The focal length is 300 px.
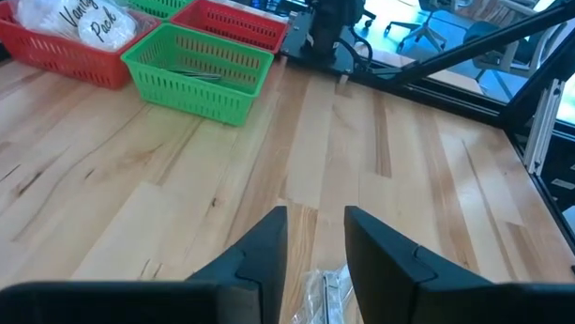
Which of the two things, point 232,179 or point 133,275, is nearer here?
point 133,275

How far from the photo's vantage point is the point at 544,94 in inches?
18.50

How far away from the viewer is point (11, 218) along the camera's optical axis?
242 millimetres

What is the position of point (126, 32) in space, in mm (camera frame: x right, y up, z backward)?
(-191, 153, -361)

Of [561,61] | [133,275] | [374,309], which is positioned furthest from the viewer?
[561,61]

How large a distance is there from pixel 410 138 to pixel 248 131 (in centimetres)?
24.3

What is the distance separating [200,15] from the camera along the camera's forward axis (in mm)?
494

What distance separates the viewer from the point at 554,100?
46.2 cm

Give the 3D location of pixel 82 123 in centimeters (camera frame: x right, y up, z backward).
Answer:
(-22.0, 4.1, -32.7)

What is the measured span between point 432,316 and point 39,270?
0.271 metres

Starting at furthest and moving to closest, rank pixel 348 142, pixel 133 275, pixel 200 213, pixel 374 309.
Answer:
pixel 348 142 → pixel 200 213 → pixel 133 275 → pixel 374 309

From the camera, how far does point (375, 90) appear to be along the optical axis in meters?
0.527

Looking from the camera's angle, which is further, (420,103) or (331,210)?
(420,103)

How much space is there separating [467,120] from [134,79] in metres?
0.526

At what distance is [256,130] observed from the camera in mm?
383

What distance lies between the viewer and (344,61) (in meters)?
0.517

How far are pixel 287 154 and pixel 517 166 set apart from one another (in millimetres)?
372

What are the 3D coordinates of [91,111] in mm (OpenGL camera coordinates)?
(-219, 57, -342)

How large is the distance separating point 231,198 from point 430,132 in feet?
1.111

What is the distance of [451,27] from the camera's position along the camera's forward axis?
3.048 meters

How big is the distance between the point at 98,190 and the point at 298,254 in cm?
19.1

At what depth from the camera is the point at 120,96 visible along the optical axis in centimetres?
37.0

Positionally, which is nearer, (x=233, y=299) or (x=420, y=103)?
(x=233, y=299)
